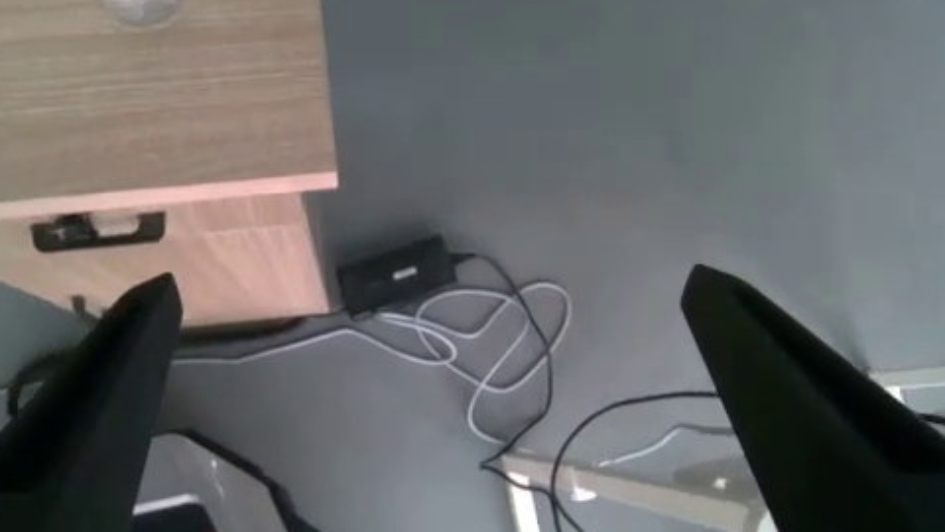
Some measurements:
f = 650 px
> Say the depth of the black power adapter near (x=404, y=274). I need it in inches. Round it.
48 inches
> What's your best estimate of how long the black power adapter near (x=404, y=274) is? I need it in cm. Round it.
22 centimeters
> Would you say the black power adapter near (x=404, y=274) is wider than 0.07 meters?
yes
